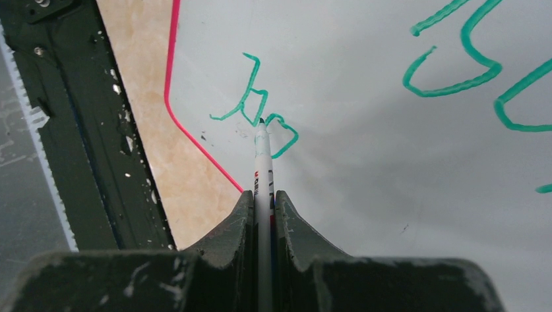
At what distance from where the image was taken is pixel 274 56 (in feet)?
0.514

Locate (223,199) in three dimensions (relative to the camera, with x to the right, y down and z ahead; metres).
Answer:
(-0.056, 0.046, 0.302)

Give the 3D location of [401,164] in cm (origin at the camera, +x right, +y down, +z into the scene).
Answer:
(6.4, 0.5, 14.4)

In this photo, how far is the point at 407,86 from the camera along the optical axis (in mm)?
121

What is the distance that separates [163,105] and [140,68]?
48mm

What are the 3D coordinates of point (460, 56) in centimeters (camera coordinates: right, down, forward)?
(6.7, -3.6, 10.3)

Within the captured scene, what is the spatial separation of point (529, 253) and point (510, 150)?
0.180ft

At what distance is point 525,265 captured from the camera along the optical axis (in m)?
0.132

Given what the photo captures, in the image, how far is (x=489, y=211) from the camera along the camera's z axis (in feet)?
0.421

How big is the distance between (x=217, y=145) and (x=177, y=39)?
90mm

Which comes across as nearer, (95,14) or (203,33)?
(203,33)

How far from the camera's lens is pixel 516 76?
96mm

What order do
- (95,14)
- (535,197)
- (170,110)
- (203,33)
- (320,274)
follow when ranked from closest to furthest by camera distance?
(320,274) → (535,197) → (203,33) → (170,110) → (95,14)

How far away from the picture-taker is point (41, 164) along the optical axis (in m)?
0.331

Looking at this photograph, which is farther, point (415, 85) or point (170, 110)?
point (170, 110)

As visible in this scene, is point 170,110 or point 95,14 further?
point 95,14

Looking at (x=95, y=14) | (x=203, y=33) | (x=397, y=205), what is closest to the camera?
(x=397, y=205)

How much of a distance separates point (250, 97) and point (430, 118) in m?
0.109

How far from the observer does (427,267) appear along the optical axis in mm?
33

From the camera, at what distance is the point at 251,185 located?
0.250m

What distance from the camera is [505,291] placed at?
14.7 cm

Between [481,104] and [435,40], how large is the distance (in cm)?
3.0

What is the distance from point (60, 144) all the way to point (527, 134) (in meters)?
0.405
